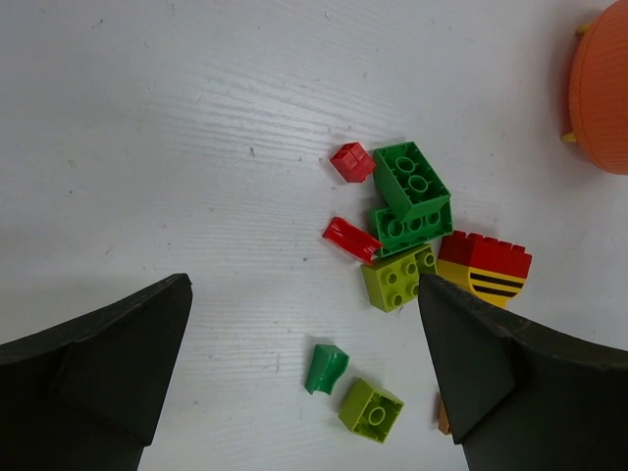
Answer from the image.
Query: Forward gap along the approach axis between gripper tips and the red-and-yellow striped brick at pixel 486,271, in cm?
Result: approx. 7.3 centimeters
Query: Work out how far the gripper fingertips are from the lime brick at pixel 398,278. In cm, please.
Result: approx. 11.8 centimeters
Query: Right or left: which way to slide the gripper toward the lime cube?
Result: right
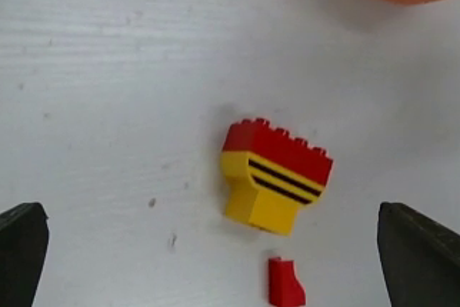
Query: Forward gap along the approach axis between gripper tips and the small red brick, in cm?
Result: approx. 8.3 centimeters
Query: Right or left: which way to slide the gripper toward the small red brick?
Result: right
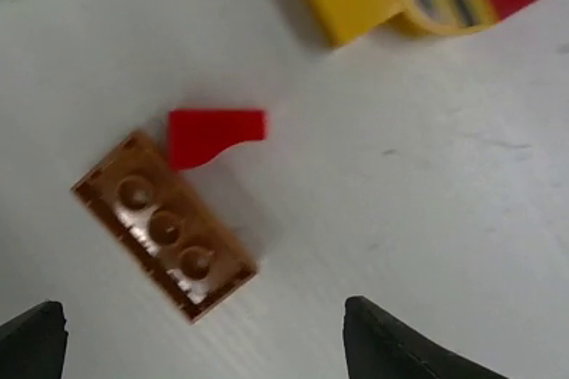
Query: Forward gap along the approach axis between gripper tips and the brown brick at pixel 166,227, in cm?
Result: approx. 5.2 centimeters
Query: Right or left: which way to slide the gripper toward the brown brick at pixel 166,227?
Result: left
